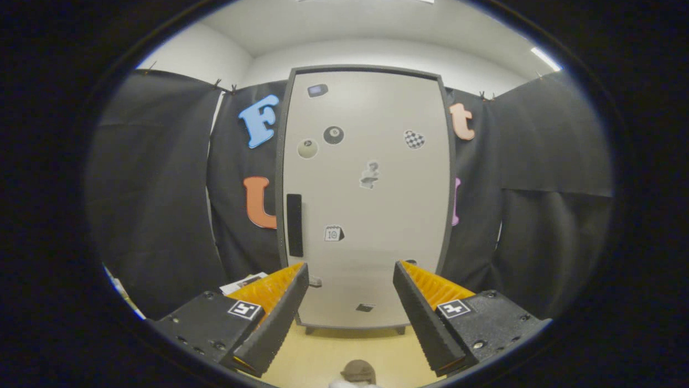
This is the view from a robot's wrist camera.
Q1. Along the viewing direction, how far away is the tall pale-grey shoe cabinet at [368, 215]?
[A] 0.364 meters [B] 0.200 meters
A1. [A] 0.364 meters

Q2. Along the viewing direction, how far away is the black vertical handle at [294, 224]?
[A] 1.198 meters [B] 0.359 meters [C] 2.187 meters [D] 0.656 meters
A2. [B] 0.359 meters

Q3. Along the viewing direction, how far away is the surface at [429, 125]?
[A] 0.345 meters [B] 0.580 meters
A3. [A] 0.345 meters

Q4. Along the viewing direction, how far away is the surface at [418, 262]?
[A] 0.173 meters [B] 0.369 meters [C] 0.038 meters [D] 0.081 meters
A4. [B] 0.369 meters

Q5. Along the viewing direction, how far away is the surface at [307, 260]?
[A] 0.748 meters [B] 0.376 meters
A5. [B] 0.376 meters

Q6. Along the viewing direction, how far away is the surface at [267, 143]?
[A] 0.247 meters [B] 0.480 meters [C] 0.933 meters [D] 0.127 meters
A6. [C] 0.933 meters

